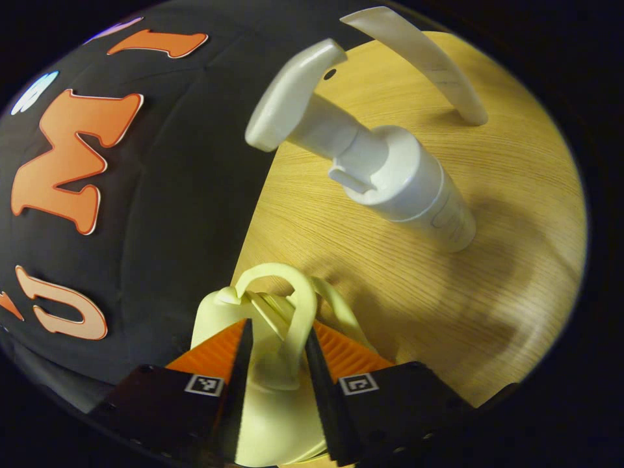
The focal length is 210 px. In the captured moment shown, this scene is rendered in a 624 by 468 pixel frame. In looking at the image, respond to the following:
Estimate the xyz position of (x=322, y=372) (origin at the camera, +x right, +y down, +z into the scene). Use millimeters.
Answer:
(8, 74, 79)

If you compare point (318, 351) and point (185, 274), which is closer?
point (318, 351)

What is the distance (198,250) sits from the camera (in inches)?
20.32

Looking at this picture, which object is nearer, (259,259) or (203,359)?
(203,359)

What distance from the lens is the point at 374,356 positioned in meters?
0.092

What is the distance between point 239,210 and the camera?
560 mm

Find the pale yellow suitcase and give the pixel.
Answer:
[275,415]

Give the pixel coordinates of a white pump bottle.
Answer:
[379,175]

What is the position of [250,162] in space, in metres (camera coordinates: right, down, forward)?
(-0.157, -0.218, 0.508)

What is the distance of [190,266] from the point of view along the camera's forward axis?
1.666 ft

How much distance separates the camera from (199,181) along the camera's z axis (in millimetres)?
444

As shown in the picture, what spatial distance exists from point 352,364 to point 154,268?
1.827ft

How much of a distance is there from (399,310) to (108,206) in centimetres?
59.4

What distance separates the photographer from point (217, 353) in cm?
8.7

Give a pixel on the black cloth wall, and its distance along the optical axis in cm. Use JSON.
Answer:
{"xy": [184, 195], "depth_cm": 43.8}

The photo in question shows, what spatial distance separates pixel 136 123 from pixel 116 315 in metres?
0.587

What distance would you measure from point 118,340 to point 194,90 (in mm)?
834

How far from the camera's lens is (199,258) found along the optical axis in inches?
20.66

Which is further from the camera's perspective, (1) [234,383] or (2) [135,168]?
(2) [135,168]

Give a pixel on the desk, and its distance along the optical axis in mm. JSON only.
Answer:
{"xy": [418, 305], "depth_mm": 180}

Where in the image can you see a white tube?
[432, 65]

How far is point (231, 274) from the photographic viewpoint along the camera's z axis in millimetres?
604
